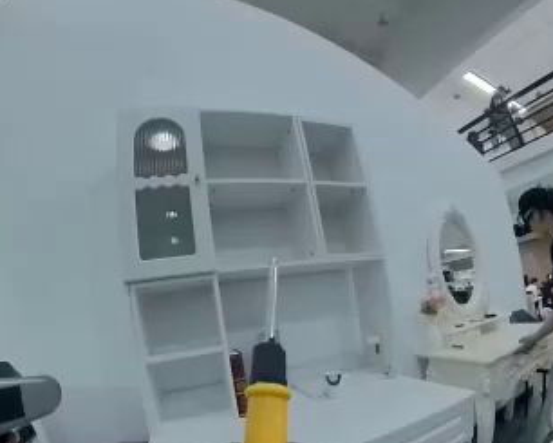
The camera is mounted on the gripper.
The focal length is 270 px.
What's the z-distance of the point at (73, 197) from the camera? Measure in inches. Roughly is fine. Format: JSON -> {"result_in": 42}
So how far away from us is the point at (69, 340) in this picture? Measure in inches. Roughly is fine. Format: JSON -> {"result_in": 34}
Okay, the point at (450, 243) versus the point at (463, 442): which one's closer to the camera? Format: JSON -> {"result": "point at (463, 442)"}
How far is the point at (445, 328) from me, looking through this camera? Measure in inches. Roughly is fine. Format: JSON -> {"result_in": 53}
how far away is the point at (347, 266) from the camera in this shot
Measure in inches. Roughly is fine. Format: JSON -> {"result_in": 49}
